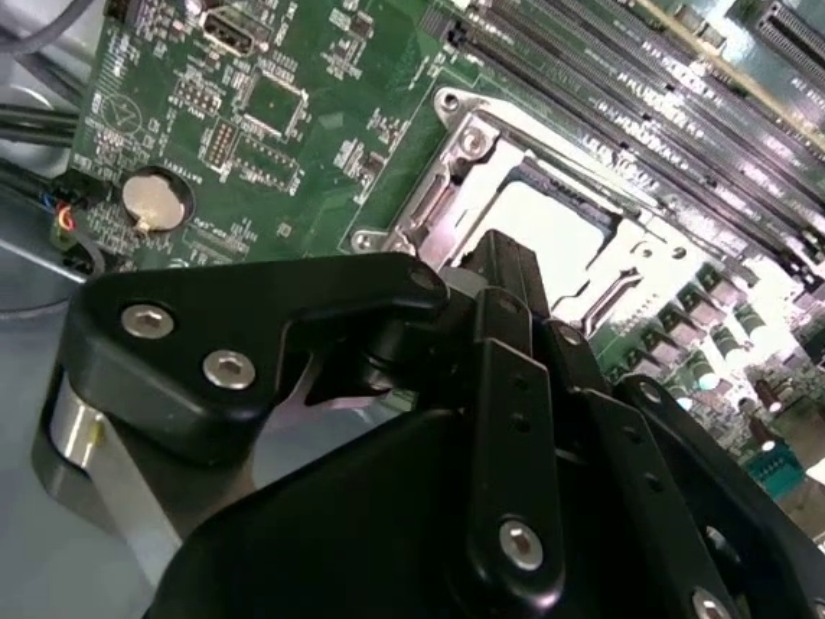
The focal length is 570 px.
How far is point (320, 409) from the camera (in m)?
0.105
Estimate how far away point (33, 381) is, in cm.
16.8
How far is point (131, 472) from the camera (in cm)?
7.0
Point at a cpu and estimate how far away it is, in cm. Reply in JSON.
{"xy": [561, 220], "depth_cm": 18.6}
